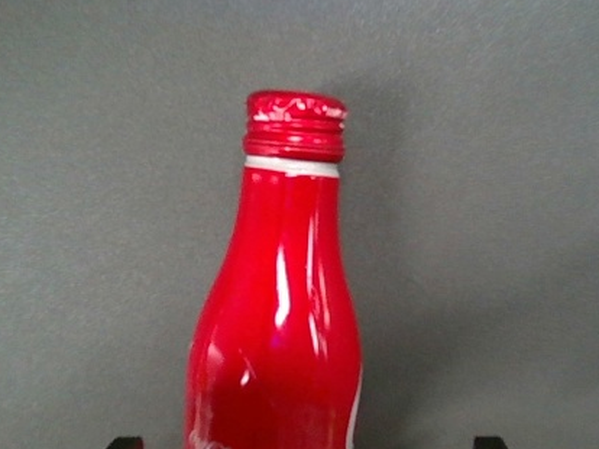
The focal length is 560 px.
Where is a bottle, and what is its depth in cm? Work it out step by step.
Pixel: (275, 367)
Edges: (191, 344), (360, 352)
Size in the image = √((360 − 191)² + (352 − 344)²) = 169 px
Physical size ≈ 4.8 cm
Distance from the camera = focal length × physical size / size in the image = 560 × 4.8 / 169 = 15.9 cm
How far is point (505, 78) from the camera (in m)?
0.178
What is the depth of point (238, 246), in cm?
15.5
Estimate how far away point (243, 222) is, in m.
0.154
